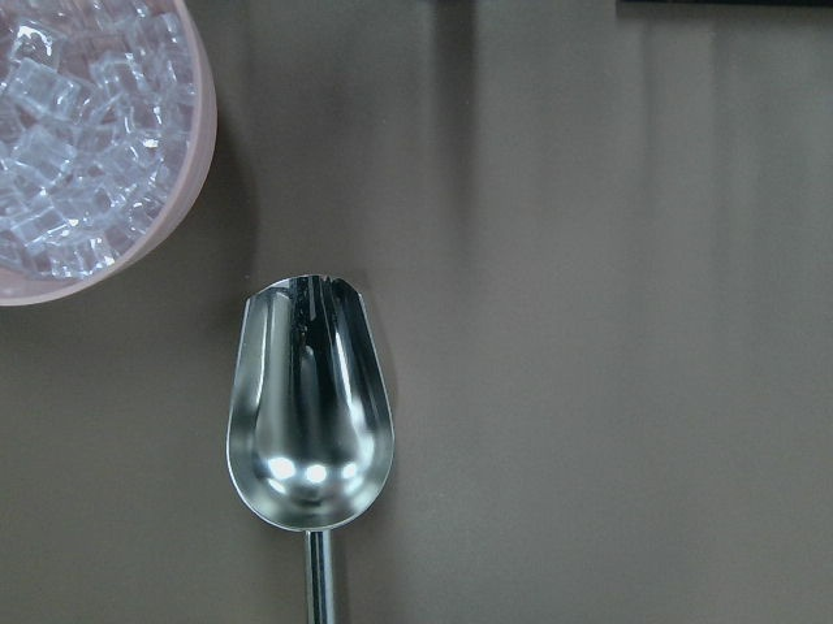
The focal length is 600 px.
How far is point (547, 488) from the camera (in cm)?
38.6
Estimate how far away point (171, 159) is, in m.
0.317
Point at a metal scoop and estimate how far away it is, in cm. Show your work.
Position in the image: (310, 428)
Endpoints: (227, 449), (392, 449)
Apparent size = 392 - 227 = 165 px
True size ≈ 9.6 cm
Depth = focal length × true size / apparent size = 600 × 9.6 / 165 = 34.9 cm
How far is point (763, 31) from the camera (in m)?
0.356
